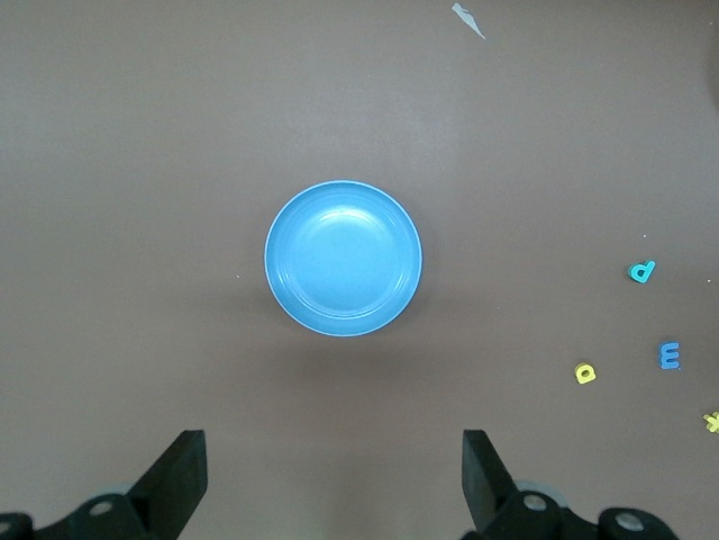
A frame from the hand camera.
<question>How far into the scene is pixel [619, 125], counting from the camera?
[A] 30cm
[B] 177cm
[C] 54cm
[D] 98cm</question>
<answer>C</answer>
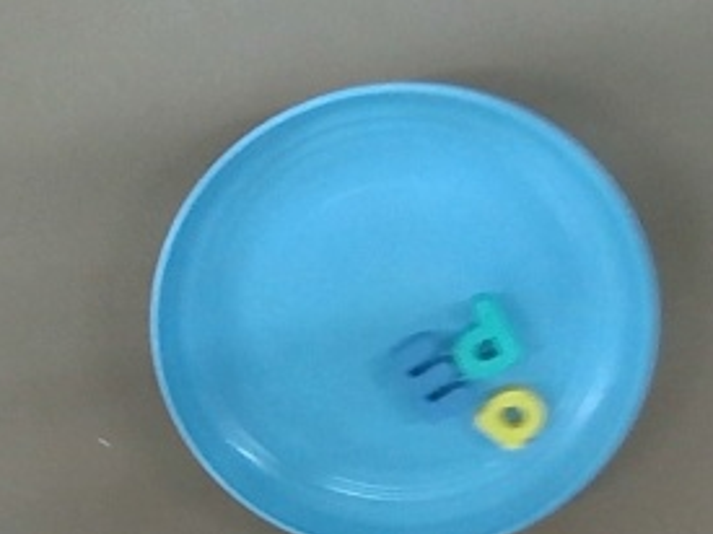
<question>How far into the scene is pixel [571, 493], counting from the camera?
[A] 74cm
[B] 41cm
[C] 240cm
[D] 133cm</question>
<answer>B</answer>
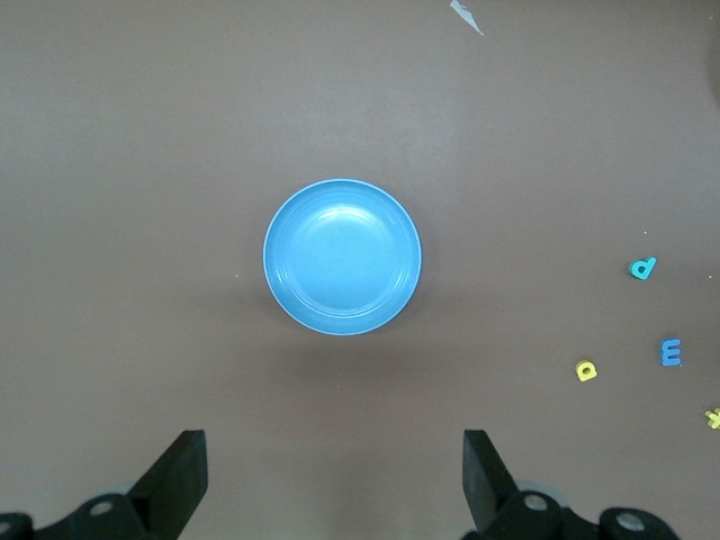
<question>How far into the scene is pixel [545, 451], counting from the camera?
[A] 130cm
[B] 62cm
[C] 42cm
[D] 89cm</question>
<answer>B</answer>
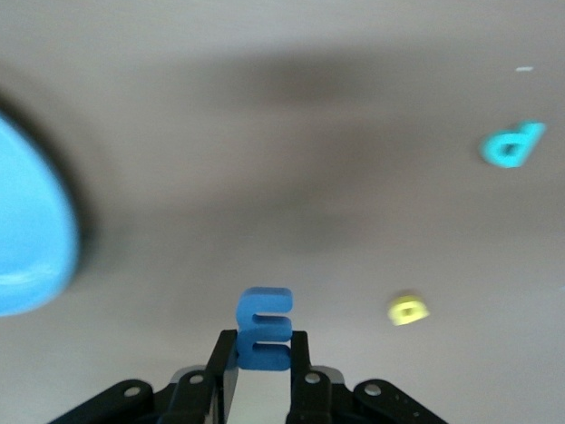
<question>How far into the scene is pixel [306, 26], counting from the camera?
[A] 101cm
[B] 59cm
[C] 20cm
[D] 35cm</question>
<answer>C</answer>
